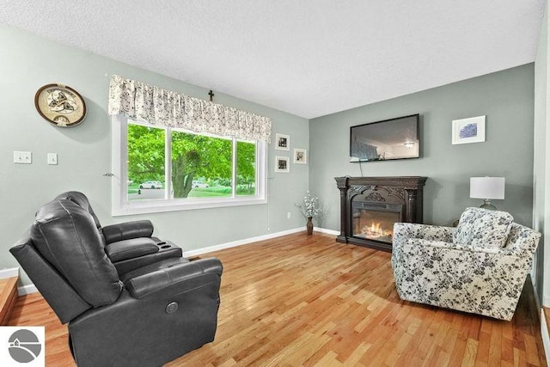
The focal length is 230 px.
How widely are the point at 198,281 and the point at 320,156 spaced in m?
4.14

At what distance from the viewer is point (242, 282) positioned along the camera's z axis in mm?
2559

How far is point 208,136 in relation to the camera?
372 centimetres

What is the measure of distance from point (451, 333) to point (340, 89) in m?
3.21

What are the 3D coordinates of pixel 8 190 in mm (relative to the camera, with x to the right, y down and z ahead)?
(-2577, 66, 2250)

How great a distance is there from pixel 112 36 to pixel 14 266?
2.48 meters

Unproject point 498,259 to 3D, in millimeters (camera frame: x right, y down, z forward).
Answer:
(1723, 584, 1800)

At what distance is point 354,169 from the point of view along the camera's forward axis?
177 inches

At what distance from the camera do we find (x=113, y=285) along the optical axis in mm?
1146

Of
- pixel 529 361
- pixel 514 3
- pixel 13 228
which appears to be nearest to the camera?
pixel 529 361

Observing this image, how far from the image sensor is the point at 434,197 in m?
3.54

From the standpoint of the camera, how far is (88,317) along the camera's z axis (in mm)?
1083

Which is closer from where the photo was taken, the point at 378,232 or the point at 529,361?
the point at 529,361

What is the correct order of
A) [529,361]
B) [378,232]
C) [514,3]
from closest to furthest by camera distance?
[529,361]
[514,3]
[378,232]

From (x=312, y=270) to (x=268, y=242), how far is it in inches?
55.3

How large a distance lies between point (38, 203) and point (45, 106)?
100 cm

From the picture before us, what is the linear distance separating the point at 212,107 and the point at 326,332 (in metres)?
3.21

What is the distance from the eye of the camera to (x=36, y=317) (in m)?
1.90

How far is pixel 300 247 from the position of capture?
3.86m

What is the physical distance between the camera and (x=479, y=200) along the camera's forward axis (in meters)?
3.15

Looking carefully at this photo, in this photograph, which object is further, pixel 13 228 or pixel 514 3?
pixel 13 228

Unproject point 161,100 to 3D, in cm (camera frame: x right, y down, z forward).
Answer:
(-148, -109, 306)

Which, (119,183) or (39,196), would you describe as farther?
(119,183)
